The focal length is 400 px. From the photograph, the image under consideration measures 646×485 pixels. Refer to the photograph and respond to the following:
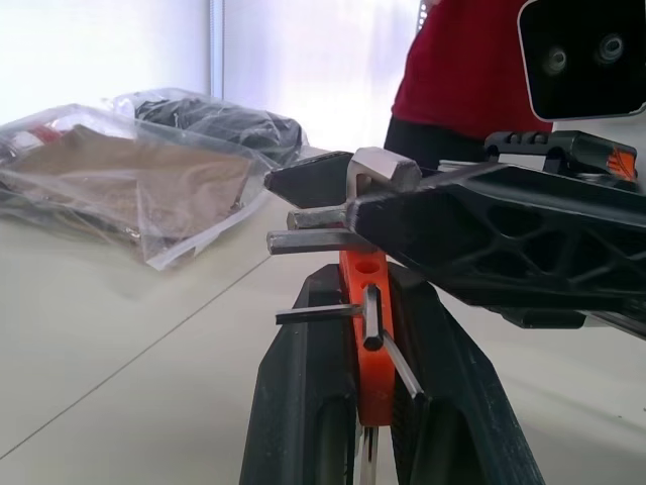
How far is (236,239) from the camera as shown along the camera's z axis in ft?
1.20

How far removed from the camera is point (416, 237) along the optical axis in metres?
0.07

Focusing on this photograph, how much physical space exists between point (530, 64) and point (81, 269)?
30.7 centimetres

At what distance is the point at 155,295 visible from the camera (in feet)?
0.91

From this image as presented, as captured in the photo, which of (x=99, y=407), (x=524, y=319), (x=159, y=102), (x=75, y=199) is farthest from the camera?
(x=159, y=102)

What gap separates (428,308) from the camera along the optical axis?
0.228ft

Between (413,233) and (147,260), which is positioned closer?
(413,233)

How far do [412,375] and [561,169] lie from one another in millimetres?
83

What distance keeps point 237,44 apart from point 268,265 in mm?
890

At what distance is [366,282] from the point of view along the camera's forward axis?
72 mm

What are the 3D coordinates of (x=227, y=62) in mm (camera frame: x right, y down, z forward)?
(-240, -466, 1014)

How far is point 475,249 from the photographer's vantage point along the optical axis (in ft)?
0.22

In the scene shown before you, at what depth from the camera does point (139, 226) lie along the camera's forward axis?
29.3 centimetres

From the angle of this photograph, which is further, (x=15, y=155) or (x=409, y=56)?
(x=409, y=56)

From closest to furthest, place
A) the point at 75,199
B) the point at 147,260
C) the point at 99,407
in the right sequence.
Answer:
the point at 99,407, the point at 147,260, the point at 75,199

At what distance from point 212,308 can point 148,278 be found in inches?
2.37

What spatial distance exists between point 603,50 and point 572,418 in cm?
19.7

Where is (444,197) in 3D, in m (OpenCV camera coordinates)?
(0.020, -0.008, 0.065)

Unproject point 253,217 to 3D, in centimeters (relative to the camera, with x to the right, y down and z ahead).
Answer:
(-7.0, -2.7, 41.5)

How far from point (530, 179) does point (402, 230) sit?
0.02m

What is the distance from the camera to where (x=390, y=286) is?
0.08 meters

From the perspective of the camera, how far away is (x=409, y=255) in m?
0.07

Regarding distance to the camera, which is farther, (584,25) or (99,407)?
(99,407)
